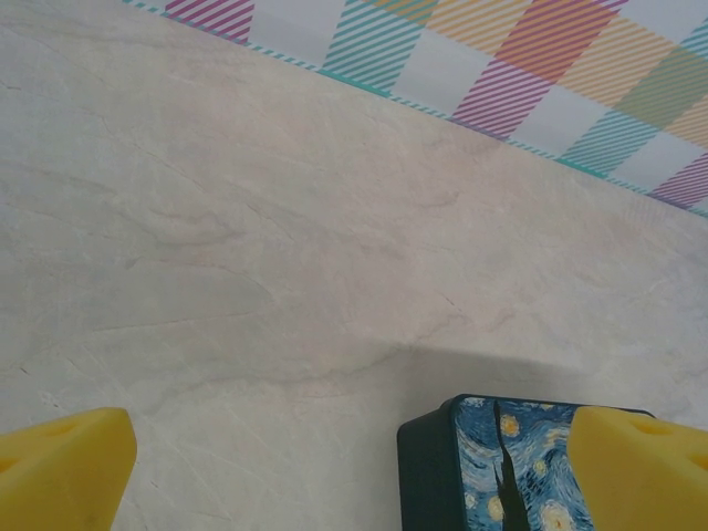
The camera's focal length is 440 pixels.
Let me check the distance from the box at (476, 465) to the spot at pixel (322, 371). No need to be exact. Say it as you would aloud.
twelve centimetres
Need to know the nearer one: the box at (476, 465) or the spot at pixel (575, 347).
the box at (476, 465)
What distance is the spot at pixel (212, 85) from the camera at? No need to be exact. Say it as you would aloud.
forty-two centimetres
quick q: the spot at pixel (253, 373) farther from cam than the spot at pixel (497, 183)? (yes/no)
no
What's the depth to the spot at pixel (322, 371)? No need to be exact. Say it as you would aloud.
thirty-one centimetres
What is the depth value of the spot at pixel (24, 230)? No need to be exact. Say it as you would aloud.
twenty-nine centimetres
